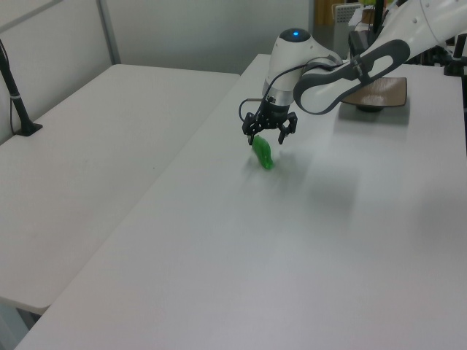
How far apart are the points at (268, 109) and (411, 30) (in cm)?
39.8
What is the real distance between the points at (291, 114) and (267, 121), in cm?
7.5
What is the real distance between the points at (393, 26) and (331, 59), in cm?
16.6
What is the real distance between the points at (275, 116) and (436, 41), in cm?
41.6
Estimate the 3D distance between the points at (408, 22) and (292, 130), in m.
0.442
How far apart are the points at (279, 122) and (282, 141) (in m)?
0.087
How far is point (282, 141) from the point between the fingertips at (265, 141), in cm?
4.8
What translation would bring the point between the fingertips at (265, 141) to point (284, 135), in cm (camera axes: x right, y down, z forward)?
5.3, -1.7, -2.1
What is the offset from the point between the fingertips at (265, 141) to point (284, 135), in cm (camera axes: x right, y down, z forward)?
5.5, -1.7, -2.1
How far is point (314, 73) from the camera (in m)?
1.001
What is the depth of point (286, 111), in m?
1.173
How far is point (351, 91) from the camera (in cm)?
97.5
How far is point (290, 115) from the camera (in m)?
1.227
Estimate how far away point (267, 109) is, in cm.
116.6
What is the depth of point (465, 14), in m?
0.858
